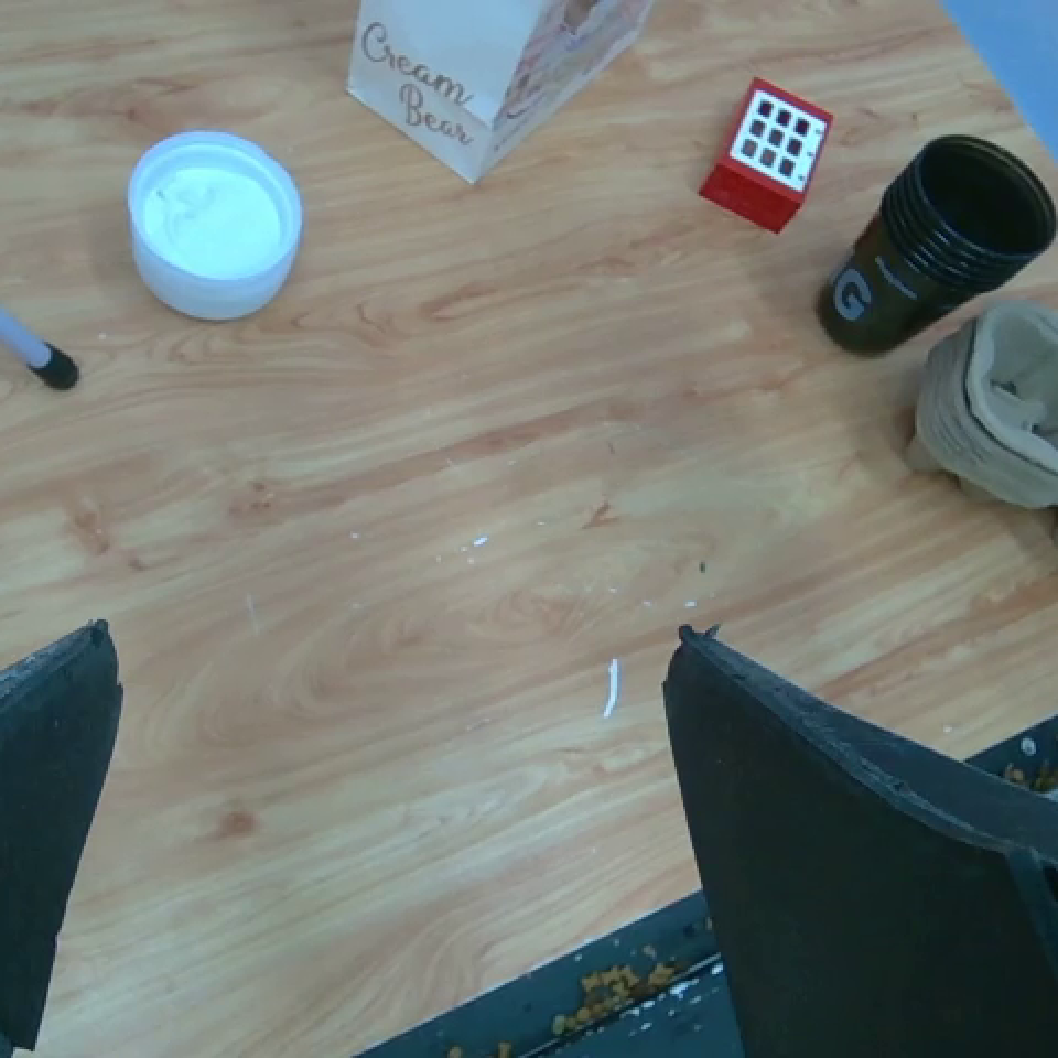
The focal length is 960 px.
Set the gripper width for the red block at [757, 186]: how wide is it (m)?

Close to 0.060 m.

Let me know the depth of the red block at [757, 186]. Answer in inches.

Estimated at 25.1 in.

